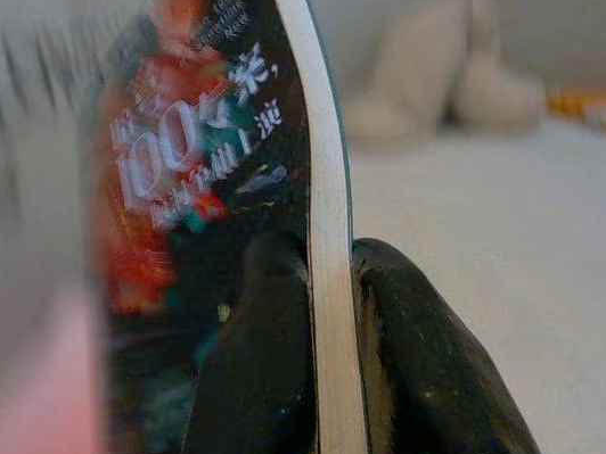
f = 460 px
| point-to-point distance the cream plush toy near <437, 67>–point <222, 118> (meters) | 0.879 |
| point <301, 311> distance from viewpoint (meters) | 0.071 |
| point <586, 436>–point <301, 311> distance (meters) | 0.438 |
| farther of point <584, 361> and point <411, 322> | point <584, 361> |
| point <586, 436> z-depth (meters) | 0.399 |
